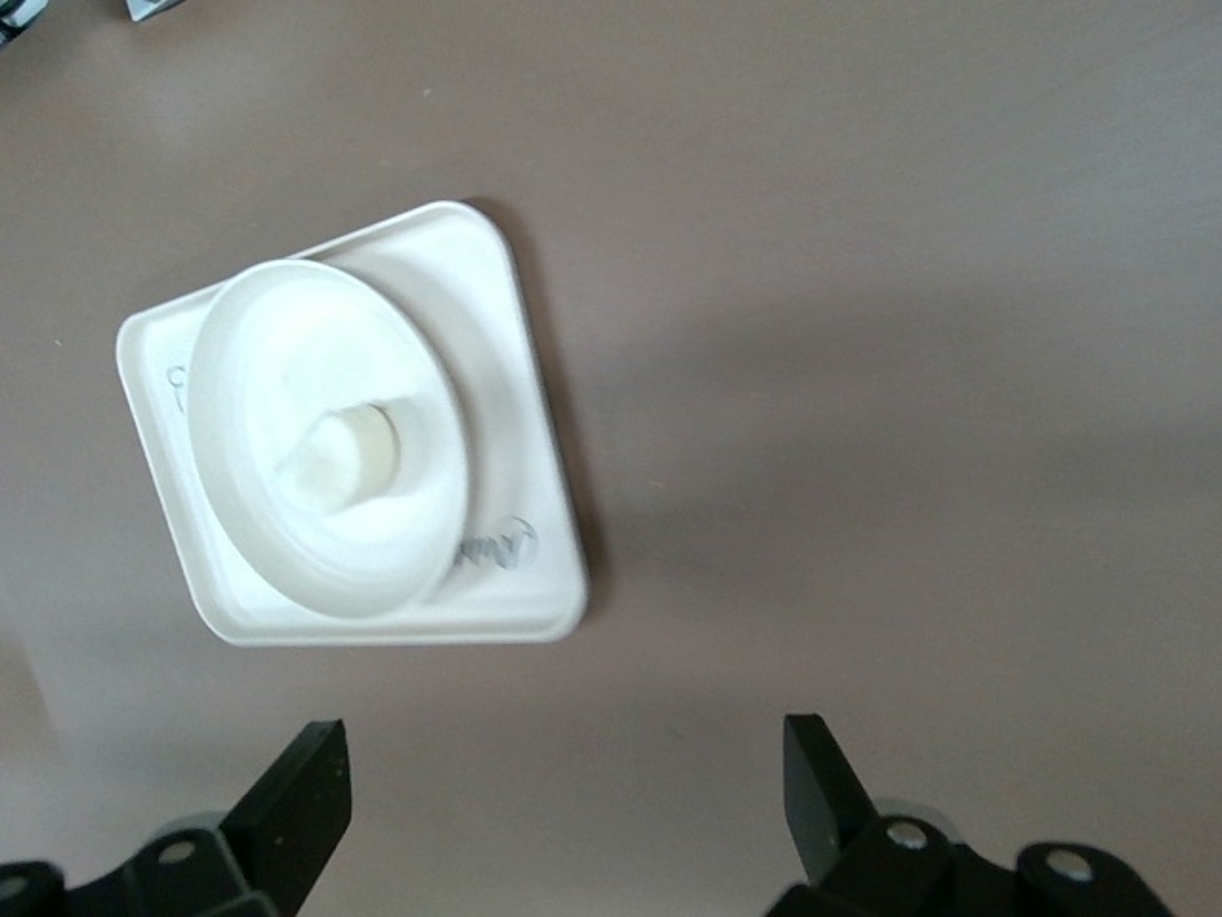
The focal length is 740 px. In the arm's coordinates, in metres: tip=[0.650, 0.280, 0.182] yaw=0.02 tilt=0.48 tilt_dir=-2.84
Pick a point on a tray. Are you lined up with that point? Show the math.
Tray: at (522, 383)
Going straight down, the gripper lands at: (771, 507)
Error right in the picture ≈ -0.120 m
Error up in the picture ≈ 0.049 m
Picture right, in the arm's axes = (cos(yaw), sin(yaw)) = (cos(0.02), sin(0.02)) = (1.000, 0.020)
Picture up, in the arm's axes = (-sin(yaw), cos(yaw)) = (-0.020, 1.000)
Move = error right * picture right + error up * picture up = -0.120 * (1.000, 0.020) + 0.049 * (-0.020, 1.000) = (-0.121, 0.047) m
Target = tip + move = (0.650, 0.280) + (-0.121, 0.047) = (0.529, 0.327) m
Distance to move = sqrt((-0.121)^2 + 0.047^2) = 0.130 m
Lined up (within 0.02 m)? 0.130 >= 0.02, so no
